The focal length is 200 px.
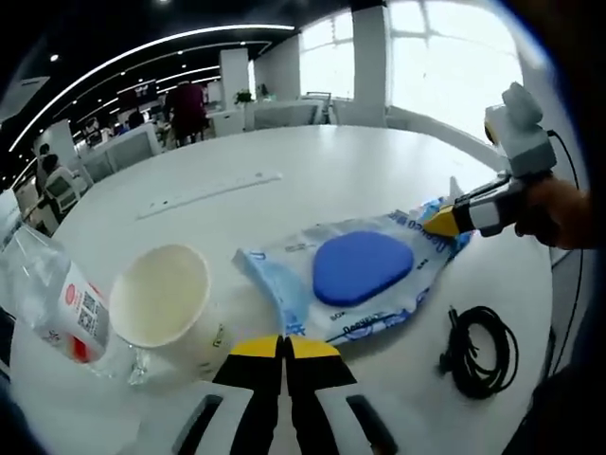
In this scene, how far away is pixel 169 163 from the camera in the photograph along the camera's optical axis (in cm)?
55.2

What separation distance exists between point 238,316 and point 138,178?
25.96 inches

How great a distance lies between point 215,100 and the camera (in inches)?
152.55

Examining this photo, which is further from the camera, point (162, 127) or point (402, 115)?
point (402, 115)

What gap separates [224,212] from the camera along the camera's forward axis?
0.291m

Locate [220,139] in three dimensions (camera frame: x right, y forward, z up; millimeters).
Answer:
(-303, 681, 391)

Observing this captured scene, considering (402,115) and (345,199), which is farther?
(402,115)

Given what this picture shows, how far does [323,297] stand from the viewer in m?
0.166

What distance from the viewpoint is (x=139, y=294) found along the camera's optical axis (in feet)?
0.334

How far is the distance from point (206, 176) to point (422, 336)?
47.0 cm

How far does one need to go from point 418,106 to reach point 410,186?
2.245 meters

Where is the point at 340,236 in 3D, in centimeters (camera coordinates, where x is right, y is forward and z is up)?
(4.8, 21.9, 0.3)

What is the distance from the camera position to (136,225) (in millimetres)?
295

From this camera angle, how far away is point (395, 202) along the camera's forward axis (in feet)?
0.937

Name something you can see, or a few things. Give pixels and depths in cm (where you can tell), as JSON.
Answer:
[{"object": "white wet-wipe pack", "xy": [352, 277], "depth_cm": 18.0}, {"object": "paper cup", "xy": [164, 305]}, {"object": "white power strip", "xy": [208, 185], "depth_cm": 36.8}, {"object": "coiled black cable", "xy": [479, 351]}]

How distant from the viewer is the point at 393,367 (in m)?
0.125

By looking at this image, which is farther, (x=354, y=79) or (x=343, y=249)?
(x=354, y=79)

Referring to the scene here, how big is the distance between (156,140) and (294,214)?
0.912 m
